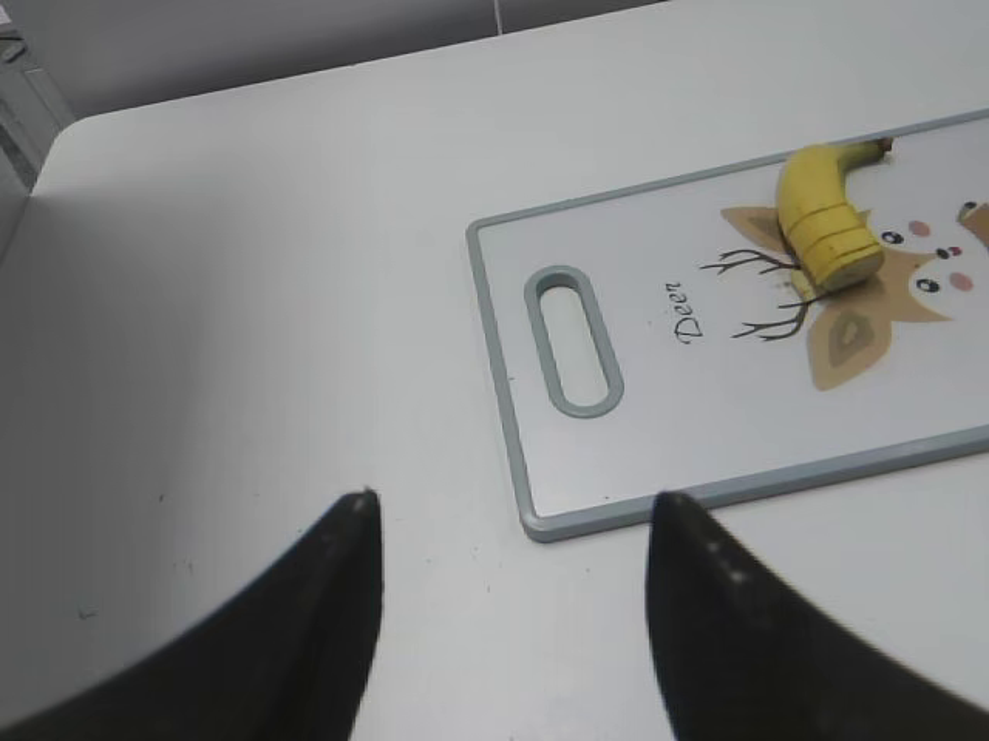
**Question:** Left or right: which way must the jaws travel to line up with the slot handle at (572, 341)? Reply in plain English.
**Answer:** Right, no doubt.

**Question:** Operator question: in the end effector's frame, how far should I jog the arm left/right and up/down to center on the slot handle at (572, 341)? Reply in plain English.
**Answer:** It's 37 mm right and 73 mm down in the gripper's frame.

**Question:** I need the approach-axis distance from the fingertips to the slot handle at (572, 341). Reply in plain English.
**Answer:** The slot handle at (572, 341) is 298 mm ahead.

